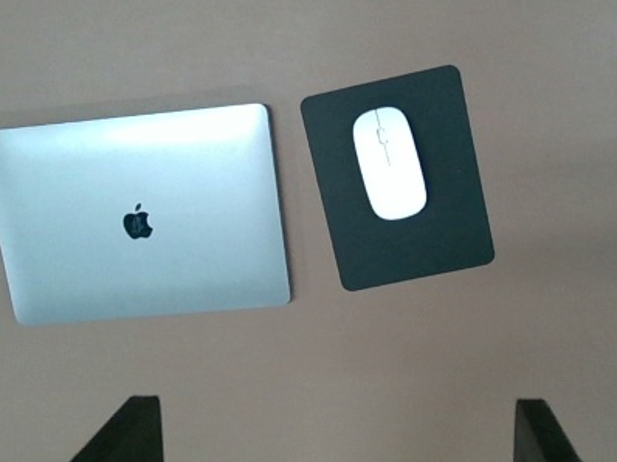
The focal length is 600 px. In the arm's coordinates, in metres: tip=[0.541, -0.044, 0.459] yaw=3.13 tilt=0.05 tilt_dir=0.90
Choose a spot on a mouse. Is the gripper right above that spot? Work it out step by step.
Mouse: pixel (382, 134)
Where the gripper would land: (379, 208)
Offset right in the image ~ 0.005 m
Offset up in the image ~ 0.075 m
Image right, in the arm's axes = (cos(yaw), sin(yaw)) = (cos(3.13), sin(3.13)) = (-1.000, 0.012)
Image up, in the arm's axes = (-sin(yaw), cos(yaw)) = (-0.012, -1.000)
Move = offset right * image right + offset up * image up = 0.005 * (-1.000, 0.012) + 0.075 * (-0.012, -1.000) = (-0.006, -0.075) m
Goal = tip + move = (0.541, -0.044) + (-0.006, -0.075) = (0.535, -0.119) m
Distance to move = sqrt((-0.006)**2 + (-0.075)**2) = 0.075 m
Lined up (within 0.02 m)? 0.075 >= 0.02, so no
